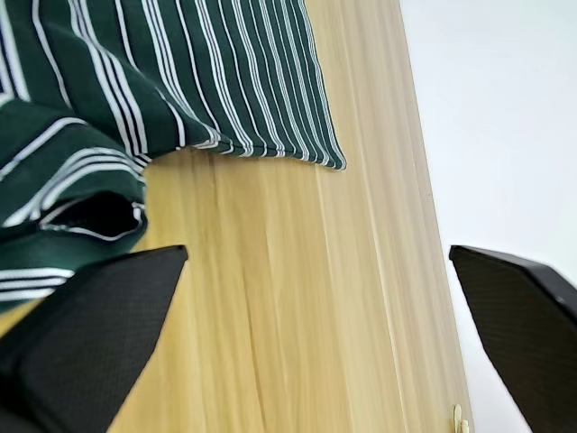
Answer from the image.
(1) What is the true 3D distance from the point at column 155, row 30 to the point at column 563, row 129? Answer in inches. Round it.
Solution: 27 inches
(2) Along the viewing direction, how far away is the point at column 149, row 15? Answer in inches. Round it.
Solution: 6 inches
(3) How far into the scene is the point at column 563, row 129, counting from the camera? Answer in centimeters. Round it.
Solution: 50 centimeters
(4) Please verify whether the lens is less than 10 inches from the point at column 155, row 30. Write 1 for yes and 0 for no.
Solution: 1
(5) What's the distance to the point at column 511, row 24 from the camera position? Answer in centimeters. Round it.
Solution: 55 centimeters
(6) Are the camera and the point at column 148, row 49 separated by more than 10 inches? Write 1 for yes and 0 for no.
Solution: 0
